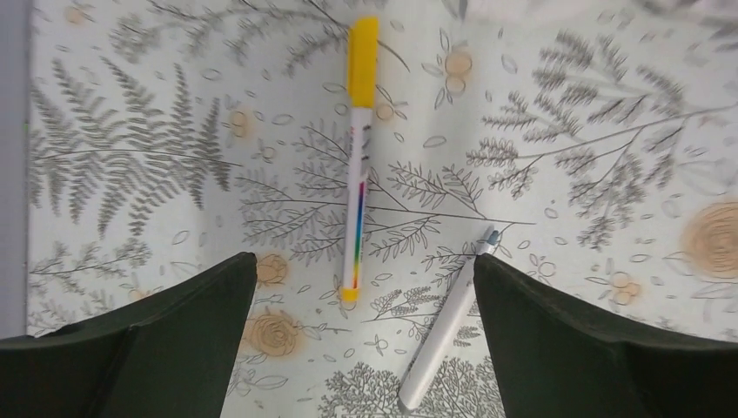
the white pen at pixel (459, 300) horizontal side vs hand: Right
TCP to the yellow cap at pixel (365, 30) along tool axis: 4.0 in
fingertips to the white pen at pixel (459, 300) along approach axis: 0.5 in
